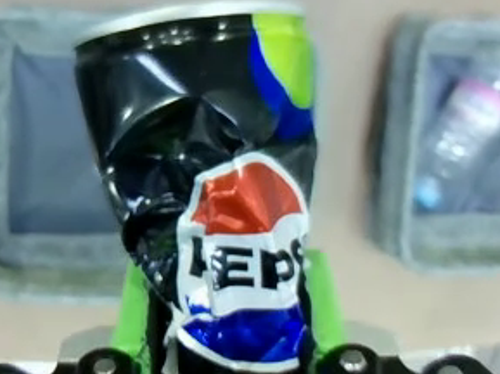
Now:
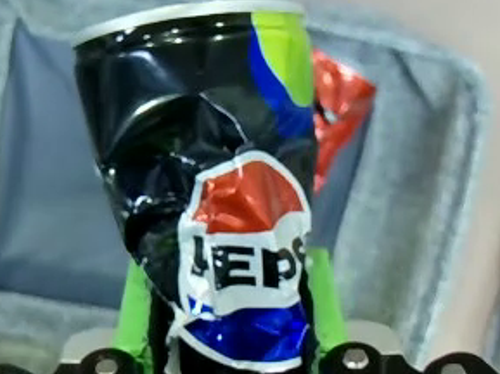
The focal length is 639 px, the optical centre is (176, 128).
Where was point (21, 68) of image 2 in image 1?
[19, 78]
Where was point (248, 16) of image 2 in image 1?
moved
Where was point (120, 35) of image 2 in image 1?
moved
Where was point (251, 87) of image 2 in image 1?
moved
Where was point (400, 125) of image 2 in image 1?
hidden
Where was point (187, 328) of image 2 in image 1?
moved
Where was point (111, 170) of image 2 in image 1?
on the gripper
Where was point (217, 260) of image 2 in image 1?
moved
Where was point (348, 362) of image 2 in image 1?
on the gripper
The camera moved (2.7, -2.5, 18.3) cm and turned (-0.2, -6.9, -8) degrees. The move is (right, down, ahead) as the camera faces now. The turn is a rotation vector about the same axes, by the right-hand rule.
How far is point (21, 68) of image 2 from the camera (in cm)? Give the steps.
Match in image 1: (19, 78)
Lens distortion: small
Without the rotation = (19, 78) rotated by (0.2, 6.9, 8) degrees = (107, 61)
Parallax in x = 107 - 21 = 86 px
Pixels from centre = 107 - 176 = -69 px
Depth = (focal length * move right - pixels from centre * move ahead) / parallax = (639 * 2.7 - (-69) * 18.3) / 86 = (1725.3 - (-1262.7)) / 86 = 2988 / 86 = 34.7 cm
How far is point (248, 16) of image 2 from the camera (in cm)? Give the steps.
Match in image 1: it moved, so can't triangulate
Estimated depth ≈ 11.2 cm
